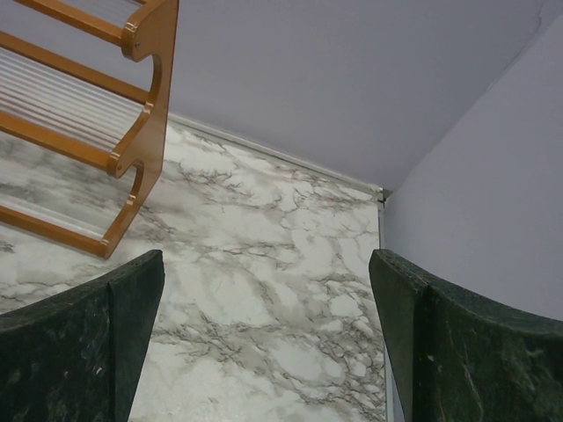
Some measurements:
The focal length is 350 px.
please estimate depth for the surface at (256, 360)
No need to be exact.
roughly 48 cm
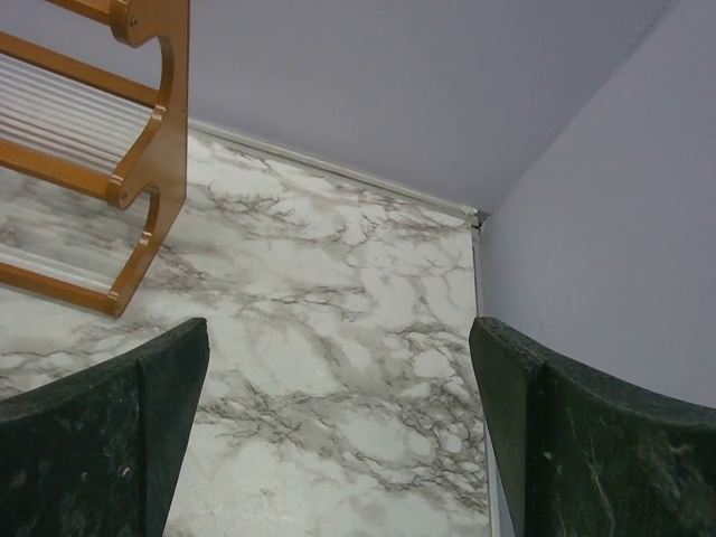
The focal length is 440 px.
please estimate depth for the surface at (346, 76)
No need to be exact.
roughly 59 cm
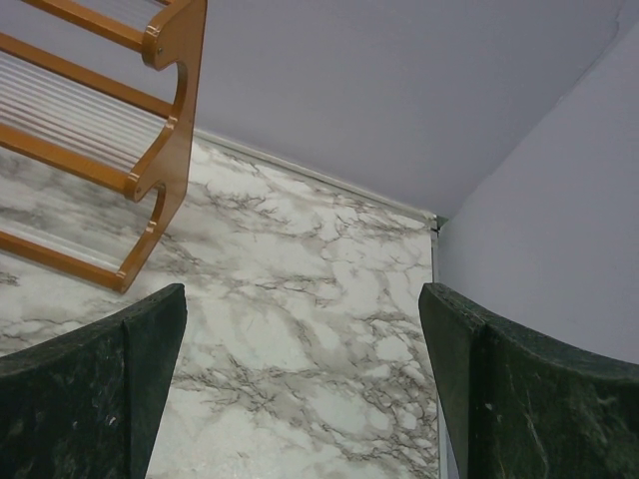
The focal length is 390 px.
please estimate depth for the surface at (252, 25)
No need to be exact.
roughly 55 cm
